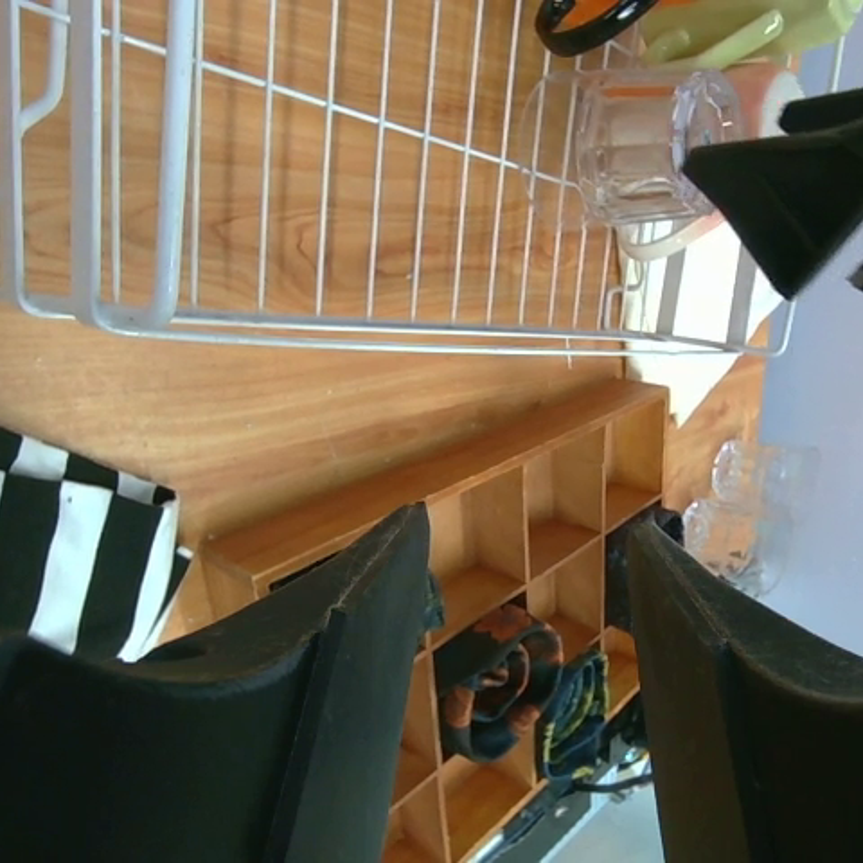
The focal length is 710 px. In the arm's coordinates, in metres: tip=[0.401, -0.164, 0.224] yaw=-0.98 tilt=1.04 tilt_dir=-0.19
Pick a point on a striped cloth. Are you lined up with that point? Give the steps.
Striped cloth: at (60, 556)
Where the gripper would land if it went straight down: (130, 406)
Gap right in the image ≈ -0.035 m
Gap up in the image ≈ -0.051 m
Image right, in the arm's axes = (cos(yaw), sin(yaw)) = (cos(-0.98), sin(-0.98)) = (0.557, -0.830)
Image up, in the arm's axes = (-sin(yaw), cos(yaw)) = (0.830, 0.557)
Move = gap right × image right + gap up × image up = -0.035 × (0.557, -0.830) + (-0.051) × (0.830, 0.557) = (-0.062, 0.001) m
Target = tip + move = (0.401, -0.164) + (-0.062, 0.001) = (0.339, -0.163) m
Length of the move = √((-0.062)² + 0.001²) = 0.062 m
Lined up (within 0.02 m)? 0.062 ≥ 0.02, so no
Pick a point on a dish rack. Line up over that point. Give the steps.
Dish rack: at (292, 175)
Where the gripper would land if it went straight down: (130, 406)
Gap right in the image ≈ 0.077 m
Gap up in the image ≈ 0.098 m
Image right, in the arm's axes = (cos(yaw), sin(yaw)) = (cos(-0.98), sin(-0.98)) = (0.557, -0.830)
Image up, in the arm's axes = (-sin(yaw), cos(yaw)) = (0.830, 0.557)
Move = gap right × image right + gap up × image up = 0.077 × (0.557, -0.830) + 0.098 × (0.830, 0.557) = (0.124, -0.009) m
Target = tip + move = (0.401, -0.164) + (0.124, -0.009) = (0.525, -0.173) m
Length of the move = √(0.124² + (-0.009)²) = 0.124 m
Already lined up (within 0.02 m)? 0.124 ≥ 0.02, so no
